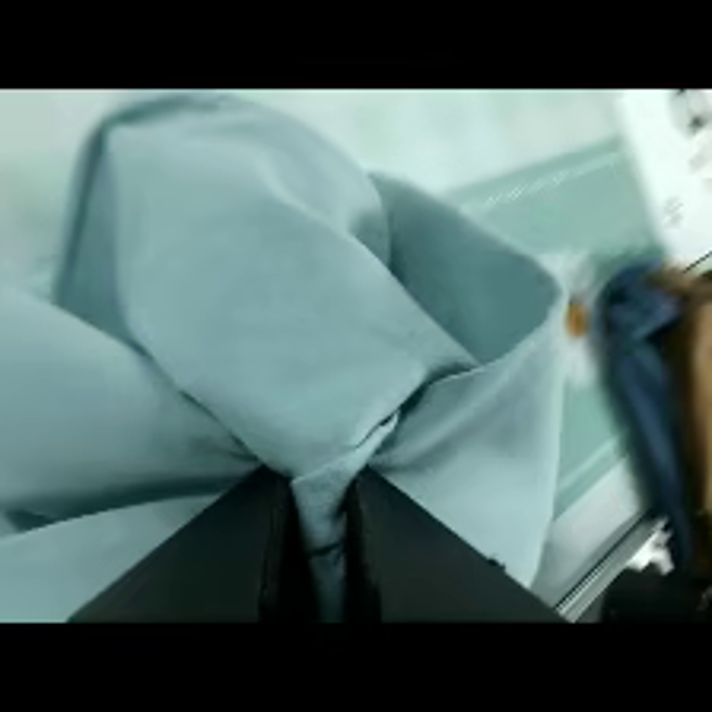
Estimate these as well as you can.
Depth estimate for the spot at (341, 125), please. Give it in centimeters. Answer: 46.8
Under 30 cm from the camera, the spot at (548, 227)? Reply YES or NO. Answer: NO
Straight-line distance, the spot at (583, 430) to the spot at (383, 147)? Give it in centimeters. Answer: 27.3
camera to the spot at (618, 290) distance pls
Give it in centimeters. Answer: 61.7
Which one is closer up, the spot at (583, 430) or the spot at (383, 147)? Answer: spot at (383, 147)
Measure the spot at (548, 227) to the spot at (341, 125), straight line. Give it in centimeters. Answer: 20.2
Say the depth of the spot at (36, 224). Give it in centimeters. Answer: 35.0
